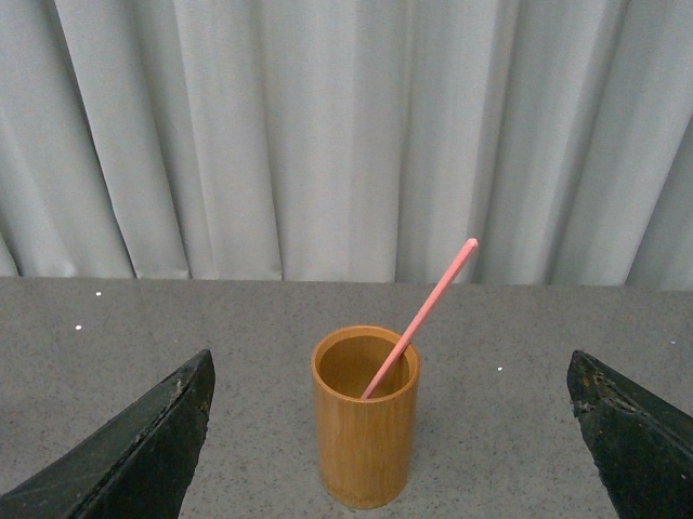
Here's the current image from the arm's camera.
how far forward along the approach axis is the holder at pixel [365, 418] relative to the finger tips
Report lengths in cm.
12.8
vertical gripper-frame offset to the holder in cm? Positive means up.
-17.1
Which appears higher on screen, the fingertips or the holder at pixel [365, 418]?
the fingertips
